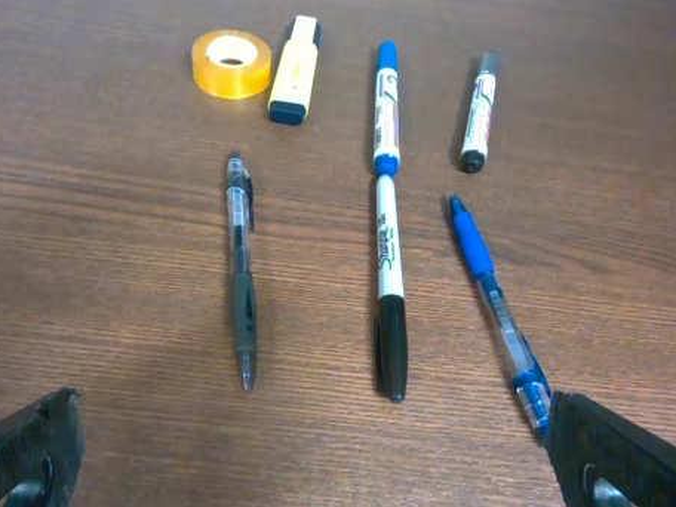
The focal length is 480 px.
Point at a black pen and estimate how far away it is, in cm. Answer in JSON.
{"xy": [243, 272], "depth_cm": 23.9}
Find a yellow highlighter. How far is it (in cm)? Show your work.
Pixel: (292, 71)
Opposite edges: (278, 66), (314, 74)
Size in the image = √((314 - 278)² + (74 - 66)²) = 37 px
True size ≈ 2.6 cm
Depth = focal length × true size / size in the image = 480 × 2.6 / 37 = 33.7 cm
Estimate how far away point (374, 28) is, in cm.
40.8
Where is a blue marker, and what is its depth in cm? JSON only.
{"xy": [386, 101], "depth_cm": 32.3}
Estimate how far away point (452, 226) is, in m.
0.281
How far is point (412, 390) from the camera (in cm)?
21.7
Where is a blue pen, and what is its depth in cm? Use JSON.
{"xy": [498, 309], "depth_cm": 24.3}
